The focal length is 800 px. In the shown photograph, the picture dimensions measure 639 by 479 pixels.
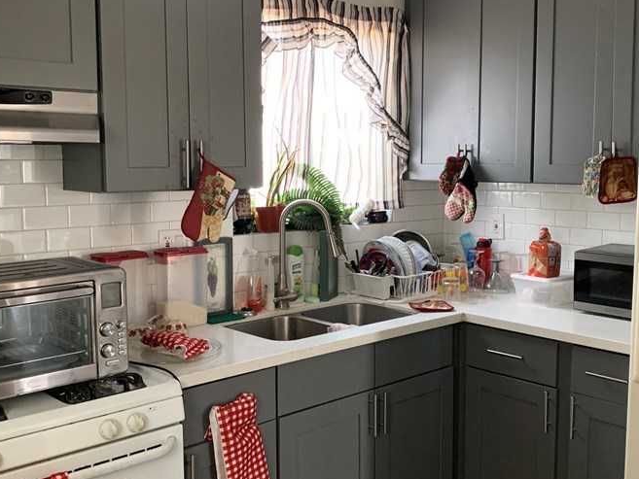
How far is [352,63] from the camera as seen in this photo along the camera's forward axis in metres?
3.53

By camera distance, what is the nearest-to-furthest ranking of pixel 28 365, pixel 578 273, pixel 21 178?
1. pixel 28 365
2. pixel 21 178
3. pixel 578 273

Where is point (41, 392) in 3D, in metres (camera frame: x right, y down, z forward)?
(-0.75, 0.41, 2.17)

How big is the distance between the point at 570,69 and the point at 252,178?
4.35 ft

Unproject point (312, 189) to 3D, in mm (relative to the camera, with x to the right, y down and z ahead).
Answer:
(-28, -212, 3410)

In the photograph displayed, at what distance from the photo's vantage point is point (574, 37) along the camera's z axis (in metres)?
3.08

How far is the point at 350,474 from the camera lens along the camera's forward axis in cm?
282

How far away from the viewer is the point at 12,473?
1.93 metres

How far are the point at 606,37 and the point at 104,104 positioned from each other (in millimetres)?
1849

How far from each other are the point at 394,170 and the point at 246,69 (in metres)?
1.14

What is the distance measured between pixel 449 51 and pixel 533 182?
28.5 inches

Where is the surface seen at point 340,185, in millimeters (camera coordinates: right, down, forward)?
(98, -247, 3610)

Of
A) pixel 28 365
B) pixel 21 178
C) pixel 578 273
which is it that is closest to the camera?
pixel 28 365

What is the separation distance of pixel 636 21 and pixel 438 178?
1089 millimetres

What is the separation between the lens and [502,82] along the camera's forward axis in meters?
3.33

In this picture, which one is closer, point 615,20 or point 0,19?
point 0,19

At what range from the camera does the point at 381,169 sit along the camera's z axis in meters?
3.73

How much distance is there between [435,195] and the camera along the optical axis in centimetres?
395

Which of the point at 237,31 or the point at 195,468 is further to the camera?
the point at 237,31

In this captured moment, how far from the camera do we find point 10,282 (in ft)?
6.68

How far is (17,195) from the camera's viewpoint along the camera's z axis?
2.59 meters

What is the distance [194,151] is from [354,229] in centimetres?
109

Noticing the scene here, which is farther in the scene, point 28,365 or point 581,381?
point 581,381
